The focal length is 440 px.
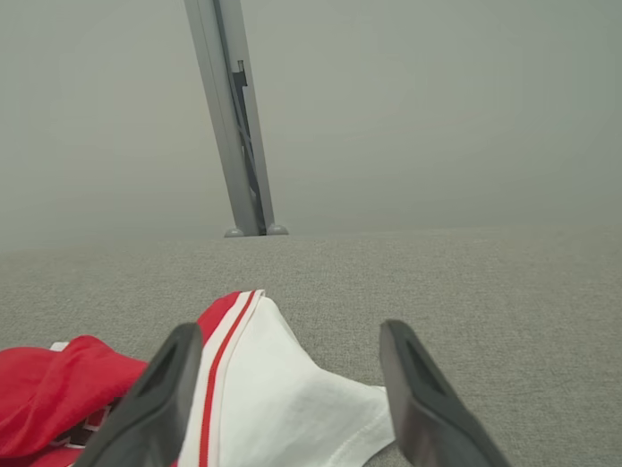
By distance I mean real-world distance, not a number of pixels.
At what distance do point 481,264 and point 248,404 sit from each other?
10.34 inches

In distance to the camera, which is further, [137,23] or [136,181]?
[136,181]

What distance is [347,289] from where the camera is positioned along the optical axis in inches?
14.00

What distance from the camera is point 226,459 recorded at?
0.170m

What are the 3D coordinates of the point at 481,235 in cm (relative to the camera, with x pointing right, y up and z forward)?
(16.6, -0.3, 44.5)

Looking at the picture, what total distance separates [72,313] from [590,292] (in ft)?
1.354

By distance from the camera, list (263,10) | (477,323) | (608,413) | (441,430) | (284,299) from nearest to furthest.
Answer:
(441,430)
(608,413)
(477,323)
(284,299)
(263,10)

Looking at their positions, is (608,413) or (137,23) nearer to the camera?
(608,413)

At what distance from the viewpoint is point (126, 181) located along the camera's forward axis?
0.769 m

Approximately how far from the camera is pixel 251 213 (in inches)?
30.90

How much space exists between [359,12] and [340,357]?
1.645 feet

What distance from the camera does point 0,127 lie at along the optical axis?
2.455ft

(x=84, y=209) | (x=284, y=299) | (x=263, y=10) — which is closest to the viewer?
(x=284, y=299)

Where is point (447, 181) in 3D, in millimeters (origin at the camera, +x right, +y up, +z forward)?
(207, 77, 711)

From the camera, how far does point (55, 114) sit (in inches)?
28.62

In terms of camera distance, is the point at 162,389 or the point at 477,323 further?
the point at 477,323

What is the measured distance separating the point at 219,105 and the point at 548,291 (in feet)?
1.764

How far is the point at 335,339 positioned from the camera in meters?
0.299

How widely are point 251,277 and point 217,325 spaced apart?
161 mm

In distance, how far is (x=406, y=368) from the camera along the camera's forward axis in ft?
0.286

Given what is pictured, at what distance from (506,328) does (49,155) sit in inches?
30.42

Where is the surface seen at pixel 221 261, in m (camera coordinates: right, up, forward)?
(-0.088, -0.027, 0.426)

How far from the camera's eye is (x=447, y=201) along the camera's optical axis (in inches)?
28.64
